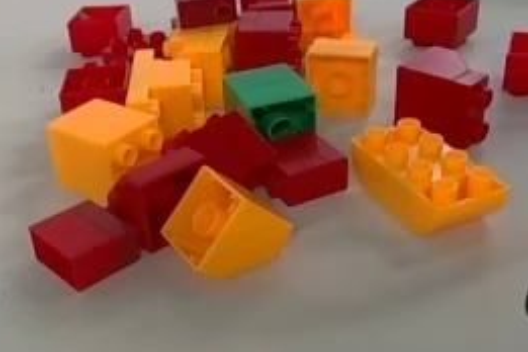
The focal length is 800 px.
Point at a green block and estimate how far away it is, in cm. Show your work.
Location: (272, 96)
Opposite edges: (236, 109), (314, 95)
Size in pixels = sqrt((314 - 236)**2 + (109 - 95)**2) = 79 px
Real size ~ 3.2 cm
Depth = focal length * real size / size in pixels = 800 * 3.2 / 79 = 32.4 cm
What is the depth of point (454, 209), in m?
0.282
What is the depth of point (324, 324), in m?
0.269
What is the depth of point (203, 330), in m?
0.269
